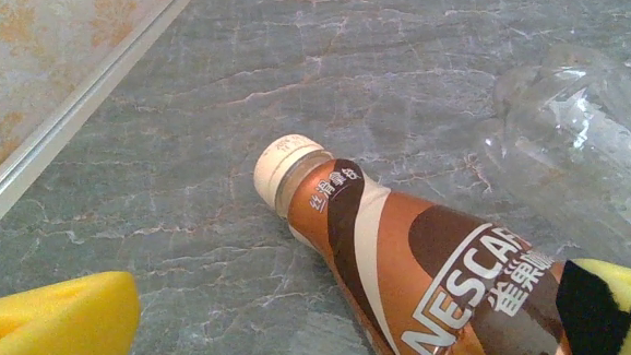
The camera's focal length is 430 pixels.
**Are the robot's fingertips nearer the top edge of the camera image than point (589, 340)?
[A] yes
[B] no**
[A]

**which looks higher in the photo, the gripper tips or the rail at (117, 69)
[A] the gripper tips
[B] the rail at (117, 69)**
[B]

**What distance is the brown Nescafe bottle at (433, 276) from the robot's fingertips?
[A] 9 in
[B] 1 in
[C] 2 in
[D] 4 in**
[B]

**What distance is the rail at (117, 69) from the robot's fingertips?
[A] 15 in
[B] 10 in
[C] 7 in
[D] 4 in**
[B]

